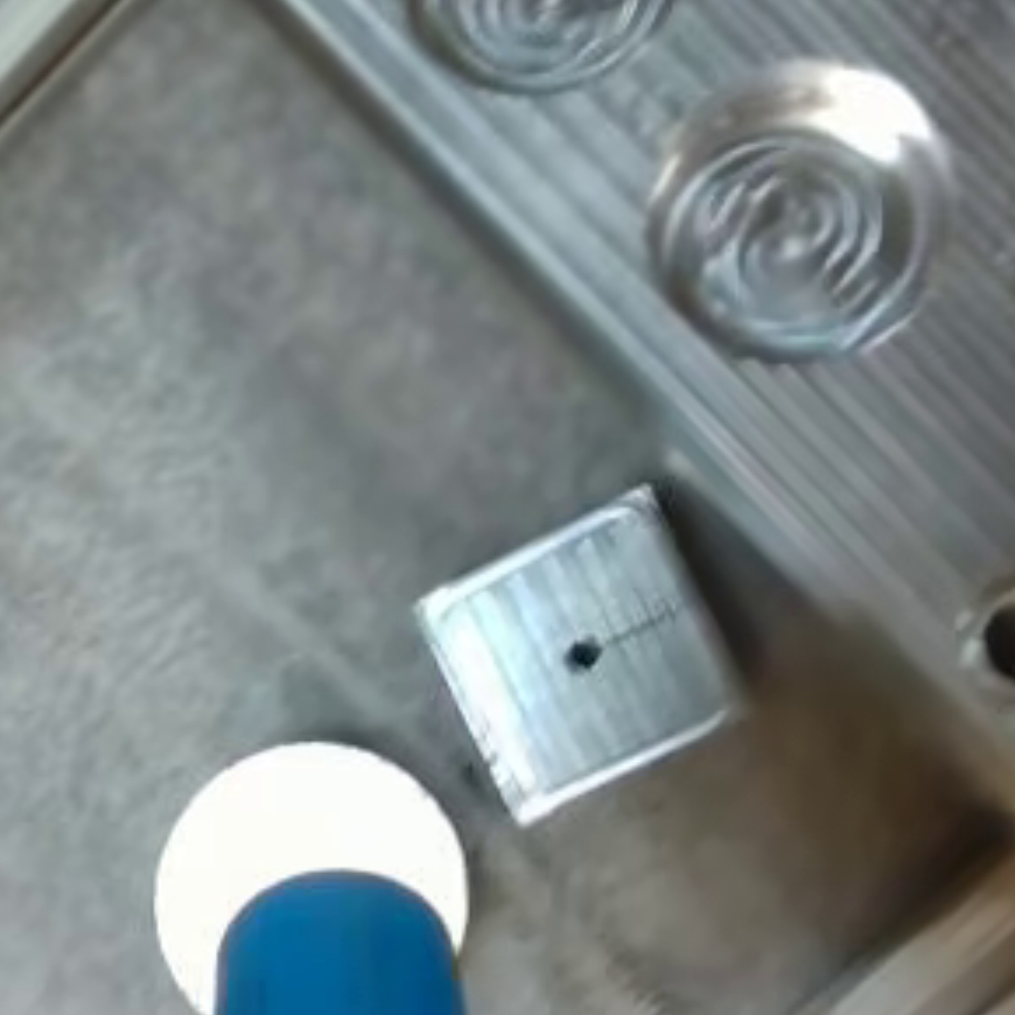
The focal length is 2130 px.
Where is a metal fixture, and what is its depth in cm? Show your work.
Pixel: (582, 652)
Opposite edges: (464, 716), (699, 598)
Size in the image = √((699 − 464)² + (716 − 598)²) = 263 px
Real size ≈ 4.0 cm
Distance from the camera = focal length × real size / size in the image = 2130 × 4.0 / 263 = 32.4 cm
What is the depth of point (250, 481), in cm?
36.7
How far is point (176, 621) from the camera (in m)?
0.37
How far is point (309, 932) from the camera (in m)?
0.13
